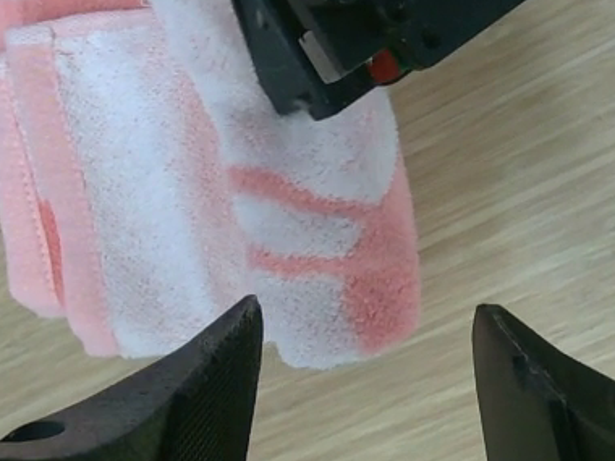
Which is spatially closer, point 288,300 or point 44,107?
point 288,300

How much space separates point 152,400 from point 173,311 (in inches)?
6.11

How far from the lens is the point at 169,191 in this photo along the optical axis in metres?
0.234

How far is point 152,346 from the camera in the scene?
246 mm

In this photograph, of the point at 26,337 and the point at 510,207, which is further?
the point at 26,337

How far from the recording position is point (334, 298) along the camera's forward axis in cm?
20.4

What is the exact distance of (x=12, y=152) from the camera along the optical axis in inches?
9.83

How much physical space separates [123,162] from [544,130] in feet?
0.491

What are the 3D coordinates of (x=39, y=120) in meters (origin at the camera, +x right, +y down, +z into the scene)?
(-0.094, -0.039, 0.239)

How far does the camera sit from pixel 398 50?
0.105 m

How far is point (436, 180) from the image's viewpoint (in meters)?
0.229

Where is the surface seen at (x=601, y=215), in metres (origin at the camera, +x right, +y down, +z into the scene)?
(0.106, -0.005, 0.219)

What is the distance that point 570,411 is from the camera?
8.1 cm

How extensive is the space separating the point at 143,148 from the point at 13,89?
52 millimetres

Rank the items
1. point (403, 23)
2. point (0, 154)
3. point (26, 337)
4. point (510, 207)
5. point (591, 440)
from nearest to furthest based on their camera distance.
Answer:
point (591, 440), point (403, 23), point (510, 207), point (0, 154), point (26, 337)

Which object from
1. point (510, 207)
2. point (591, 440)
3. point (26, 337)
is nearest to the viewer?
point (591, 440)

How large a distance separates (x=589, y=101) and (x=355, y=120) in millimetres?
87

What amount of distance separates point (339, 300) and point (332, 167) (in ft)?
0.140

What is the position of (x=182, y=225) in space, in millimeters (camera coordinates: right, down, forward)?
(-44, -2, 236)

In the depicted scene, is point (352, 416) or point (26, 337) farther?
point (26, 337)

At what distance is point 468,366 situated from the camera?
244 millimetres

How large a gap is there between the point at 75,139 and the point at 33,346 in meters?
0.099

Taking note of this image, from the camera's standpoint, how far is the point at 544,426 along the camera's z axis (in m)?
0.086
